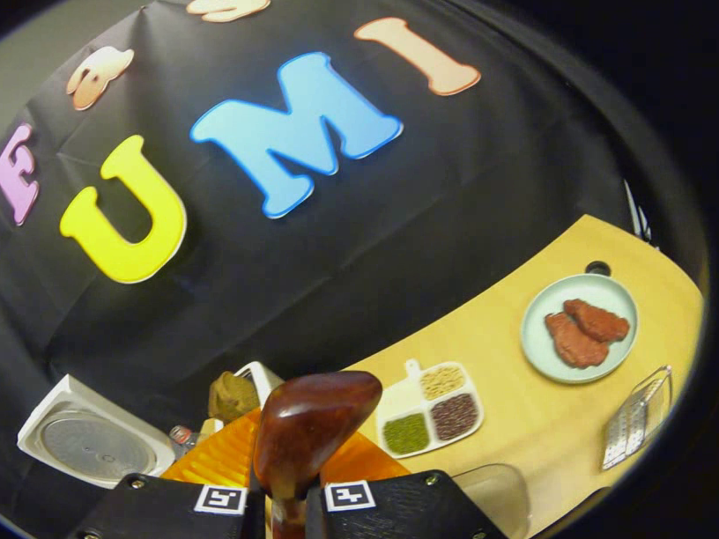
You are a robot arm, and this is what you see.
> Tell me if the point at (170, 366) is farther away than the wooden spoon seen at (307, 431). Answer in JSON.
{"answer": true}
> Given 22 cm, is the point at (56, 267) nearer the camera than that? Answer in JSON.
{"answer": false}
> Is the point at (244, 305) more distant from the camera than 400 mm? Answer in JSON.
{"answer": true}
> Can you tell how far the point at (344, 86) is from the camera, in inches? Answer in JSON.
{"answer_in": 18.3}
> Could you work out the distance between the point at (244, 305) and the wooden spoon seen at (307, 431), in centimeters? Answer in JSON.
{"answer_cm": 55.0}
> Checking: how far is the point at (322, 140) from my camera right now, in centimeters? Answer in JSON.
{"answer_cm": 49.3}
